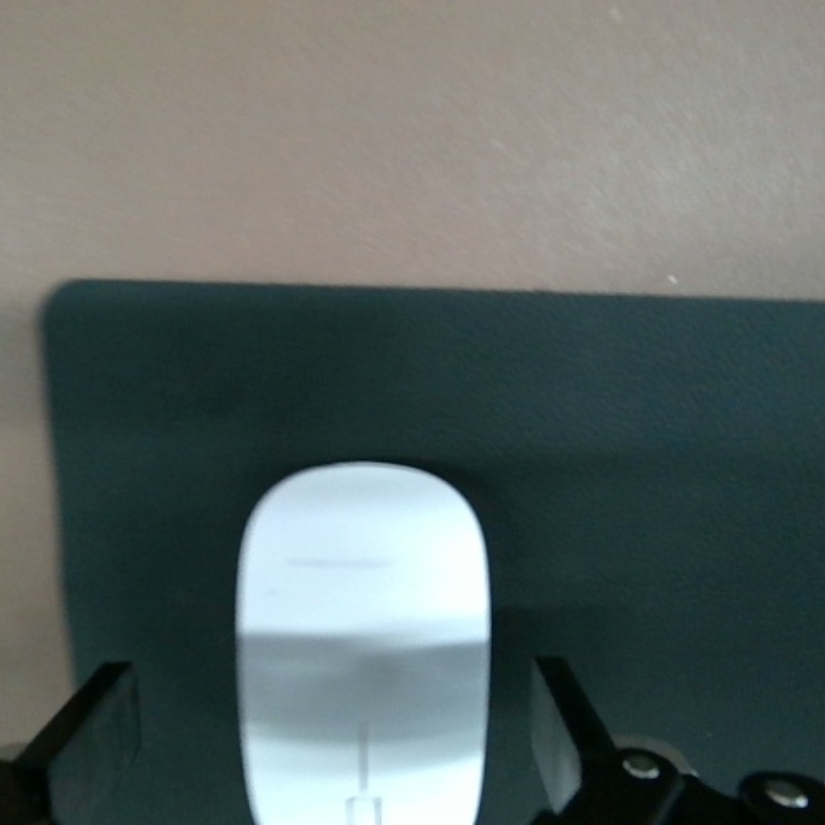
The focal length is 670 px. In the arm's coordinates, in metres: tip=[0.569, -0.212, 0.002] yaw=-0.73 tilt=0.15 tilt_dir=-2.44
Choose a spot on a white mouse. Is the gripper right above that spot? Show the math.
White mouse: pixel (361, 585)
Where the gripper would land: (338, 671)
Error right in the image ≈ 0.007 m
Error up in the image ≈ 0.028 m
Image right, in the arm's axes = (cos(yaw), sin(yaw)) = (cos(-0.73), sin(-0.73)) = (0.745, -0.667)
Image up, in the arm's axes = (-sin(yaw), cos(yaw)) = (0.667, 0.745)
Move = error right × image right + error up × image up = 0.007 × (0.745, -0.667) + 0.028 × (0.667, 0.745) = (0.024, 0.016) m
Goal = tip + move = (0.569, -0.212) + (0.024, 0.016) = (0.593, -0.196) m
Length of the move = √(0.024² + 0.016²) = 0.029 m
Lined up (within 0.02 m)? 0.029 ≥ 0.02, so no
